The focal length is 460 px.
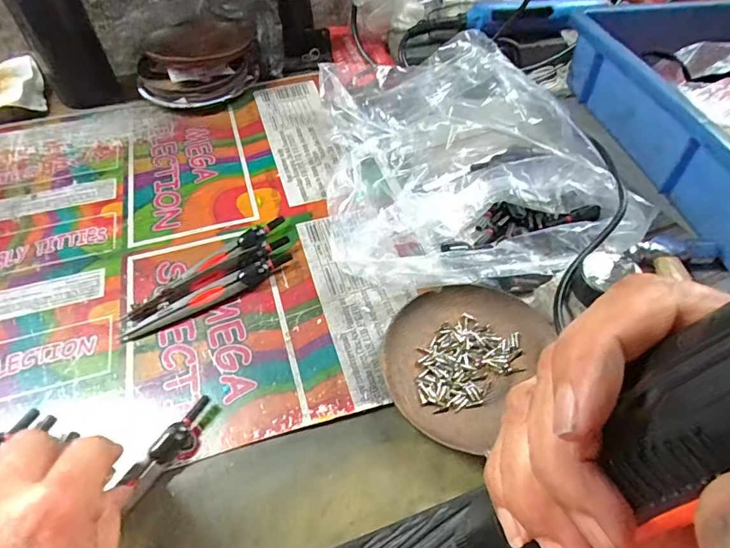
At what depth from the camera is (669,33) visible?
45.5cm

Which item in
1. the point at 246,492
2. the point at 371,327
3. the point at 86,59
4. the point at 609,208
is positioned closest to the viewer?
the point at 246,492

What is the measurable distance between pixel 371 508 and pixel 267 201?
26.6 centimetres

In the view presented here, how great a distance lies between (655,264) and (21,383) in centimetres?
45.5

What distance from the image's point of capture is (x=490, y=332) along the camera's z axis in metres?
0.311

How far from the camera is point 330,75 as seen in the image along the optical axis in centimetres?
47.4

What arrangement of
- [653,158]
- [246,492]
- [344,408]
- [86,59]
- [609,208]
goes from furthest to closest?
[86,59] > [653,158] > [609,208] > [344,408] > [246,492]

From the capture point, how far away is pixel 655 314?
4.28 inches

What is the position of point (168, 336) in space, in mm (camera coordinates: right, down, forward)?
(-137, 44, 323)

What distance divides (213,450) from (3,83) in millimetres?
502

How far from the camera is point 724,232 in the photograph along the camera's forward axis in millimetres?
356

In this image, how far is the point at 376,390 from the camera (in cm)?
29.2

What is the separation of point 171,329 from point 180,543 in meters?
0.139

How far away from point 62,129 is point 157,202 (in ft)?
0.572

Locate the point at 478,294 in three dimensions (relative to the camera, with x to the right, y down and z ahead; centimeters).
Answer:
(7.9, 1.5, 32.5)

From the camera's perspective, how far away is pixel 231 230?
38.9cm

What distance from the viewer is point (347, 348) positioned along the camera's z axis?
31.4 cm

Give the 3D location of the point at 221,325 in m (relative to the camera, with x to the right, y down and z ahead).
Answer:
(-0.102, 0.036, 0.329)

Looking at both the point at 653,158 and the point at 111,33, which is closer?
the point at 653,158

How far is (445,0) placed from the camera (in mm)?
559

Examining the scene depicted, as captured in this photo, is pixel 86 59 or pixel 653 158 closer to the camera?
pixel 653 158

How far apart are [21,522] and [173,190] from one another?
31.4cm
